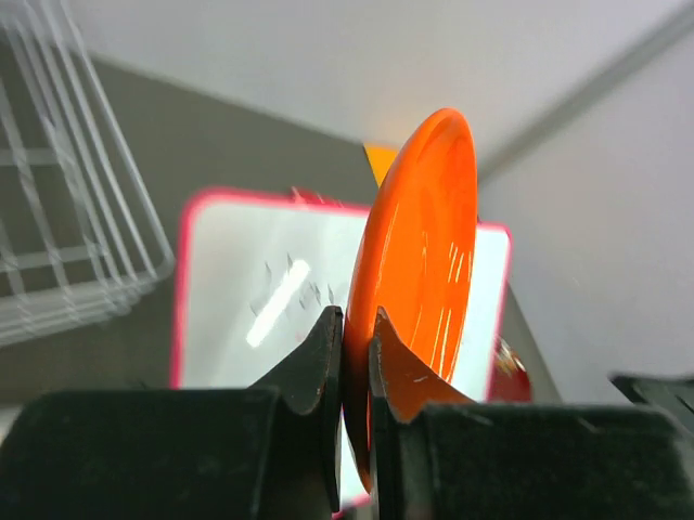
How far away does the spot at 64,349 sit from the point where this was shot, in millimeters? 362
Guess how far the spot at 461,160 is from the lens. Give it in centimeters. 19.5
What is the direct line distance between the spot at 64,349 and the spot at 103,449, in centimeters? 40.8
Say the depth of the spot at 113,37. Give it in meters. 0.521
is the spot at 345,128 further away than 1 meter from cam no
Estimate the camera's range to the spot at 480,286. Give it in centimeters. 51.2
